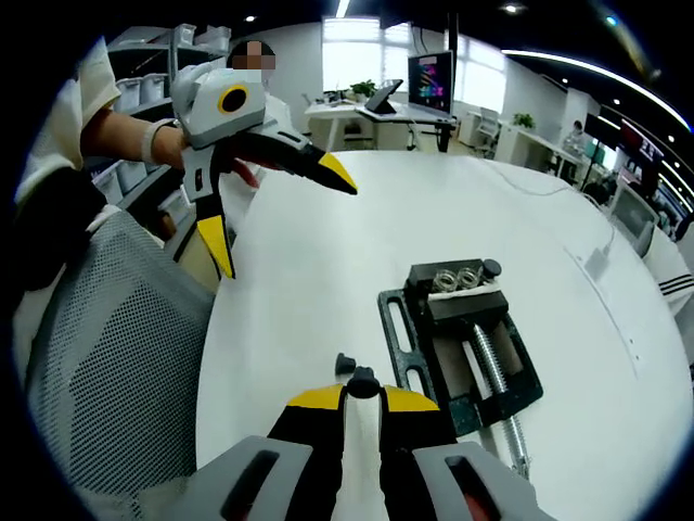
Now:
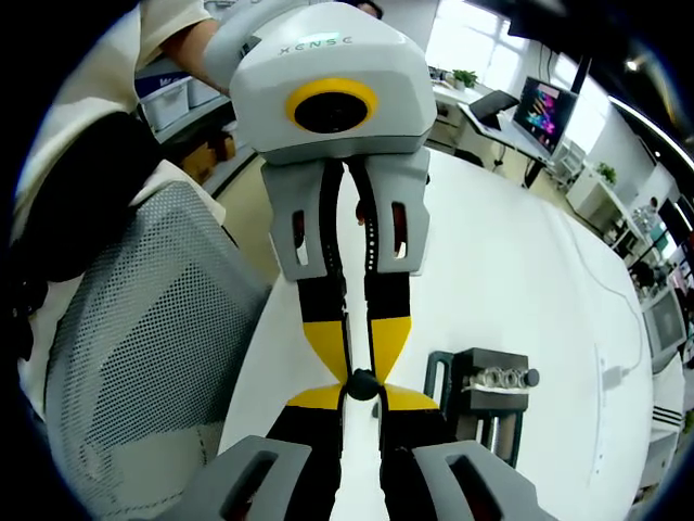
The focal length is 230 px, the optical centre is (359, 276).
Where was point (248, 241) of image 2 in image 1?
hidden
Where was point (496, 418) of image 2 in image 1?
[477, 327]
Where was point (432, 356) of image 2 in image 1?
[380, 300]
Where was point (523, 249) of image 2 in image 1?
[446, 193]
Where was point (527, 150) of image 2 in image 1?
[424, 118]
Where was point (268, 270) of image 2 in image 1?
hidden
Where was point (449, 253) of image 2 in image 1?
[370, 217]
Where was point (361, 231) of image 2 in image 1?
[284, 227]
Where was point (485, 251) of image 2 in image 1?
[406, 205]
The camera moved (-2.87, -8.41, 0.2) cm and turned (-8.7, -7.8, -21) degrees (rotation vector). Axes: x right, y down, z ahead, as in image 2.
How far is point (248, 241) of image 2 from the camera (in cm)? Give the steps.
Same point in image 1: hidden, so can't triangulate
Estimated depth ≈ 120.2 cm
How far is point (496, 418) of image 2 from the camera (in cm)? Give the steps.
Same point in image 1: (477, 327)
Lens distortion: too large to triangulate
Estimated depth ≈ 15.9 cm
